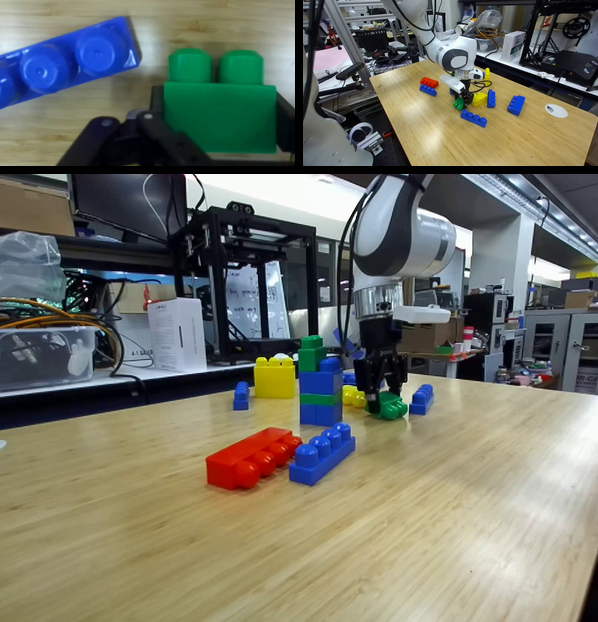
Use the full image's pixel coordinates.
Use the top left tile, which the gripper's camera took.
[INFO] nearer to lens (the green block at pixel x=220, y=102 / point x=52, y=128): the green block at pixel x=220, y=102
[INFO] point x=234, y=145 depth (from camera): 13.9 centimetres
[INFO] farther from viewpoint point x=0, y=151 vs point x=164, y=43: point x=0, y=151
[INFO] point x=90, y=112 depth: 18.7 centimetres
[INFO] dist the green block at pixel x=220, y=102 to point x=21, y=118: 13.9 centimetres
